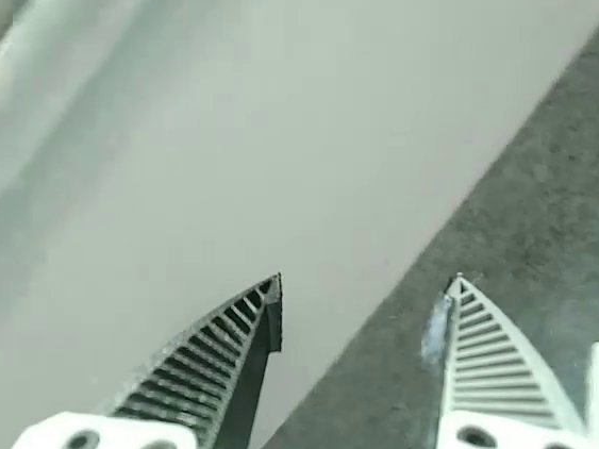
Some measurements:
How do the wall near (281, 117) and the carpet near (558, 192) compare, which is closer to the camera?

the wall

Tell me the distance from the viewpoint to point (488, 198). Measure in cm.

around 33 cm

Length of the straight line joining the carpet near (558, 192) and the wall near (281, 117)? Measure in cm.

around 18 cm

What's the as-the-crow-flies distance from point (377, 342) to point (587, 104)? Measure in cm.

around 21 cm

